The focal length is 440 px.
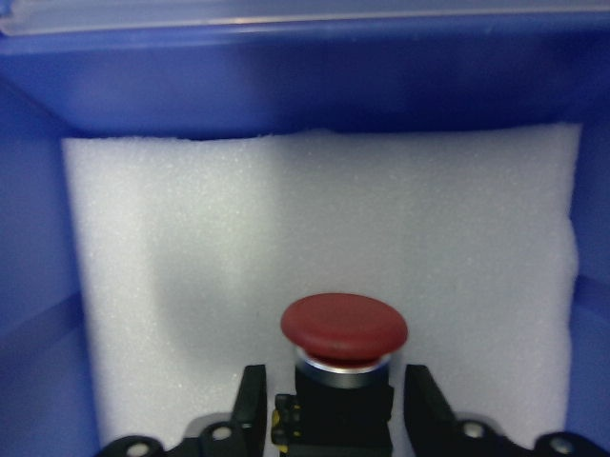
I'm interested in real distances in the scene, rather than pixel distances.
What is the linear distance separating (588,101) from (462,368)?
0.319 feet

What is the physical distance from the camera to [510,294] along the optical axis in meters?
0.15

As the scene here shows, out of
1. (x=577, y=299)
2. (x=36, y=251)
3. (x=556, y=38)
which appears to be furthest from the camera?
(x=577, y=299)

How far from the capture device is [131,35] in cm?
10.7

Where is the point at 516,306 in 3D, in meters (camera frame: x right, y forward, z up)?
(0.073, 0.154, -0.026)

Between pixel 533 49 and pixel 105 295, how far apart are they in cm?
15.0

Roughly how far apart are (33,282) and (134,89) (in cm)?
6.4

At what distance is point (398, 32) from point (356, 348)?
84 millimetres

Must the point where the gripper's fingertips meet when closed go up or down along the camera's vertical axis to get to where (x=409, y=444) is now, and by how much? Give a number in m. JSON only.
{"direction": "down", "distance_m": 0.022}

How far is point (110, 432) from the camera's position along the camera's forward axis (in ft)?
0.53

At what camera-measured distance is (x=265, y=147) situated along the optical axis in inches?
5.73

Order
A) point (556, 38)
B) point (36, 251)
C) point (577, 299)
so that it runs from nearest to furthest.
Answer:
point (556, 38) < point (36, 251) < point (577, 299)

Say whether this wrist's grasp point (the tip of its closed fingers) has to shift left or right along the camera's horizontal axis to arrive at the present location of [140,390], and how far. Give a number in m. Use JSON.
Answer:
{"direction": "left", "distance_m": 0.072}

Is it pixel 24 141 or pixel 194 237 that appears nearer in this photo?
pixel 24 141

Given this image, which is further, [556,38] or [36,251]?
[36,251]

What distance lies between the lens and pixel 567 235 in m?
0.15

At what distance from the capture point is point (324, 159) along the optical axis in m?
0.15

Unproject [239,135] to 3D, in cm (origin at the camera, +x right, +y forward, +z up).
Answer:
(-2.3, 15.0, 3.2)

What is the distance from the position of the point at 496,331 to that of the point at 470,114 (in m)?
0.08

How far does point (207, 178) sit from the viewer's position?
0.15m

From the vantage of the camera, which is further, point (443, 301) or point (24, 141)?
point (443, 301)

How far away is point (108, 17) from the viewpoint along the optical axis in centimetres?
10.7

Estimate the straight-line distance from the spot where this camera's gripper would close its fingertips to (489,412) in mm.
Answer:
55

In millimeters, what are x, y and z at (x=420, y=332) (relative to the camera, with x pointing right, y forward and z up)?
(40, 156, -36)

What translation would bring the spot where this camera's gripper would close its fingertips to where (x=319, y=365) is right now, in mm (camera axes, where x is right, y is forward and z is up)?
(-9, -32, 18)

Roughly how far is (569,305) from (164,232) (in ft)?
0.47

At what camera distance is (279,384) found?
0.16 meters
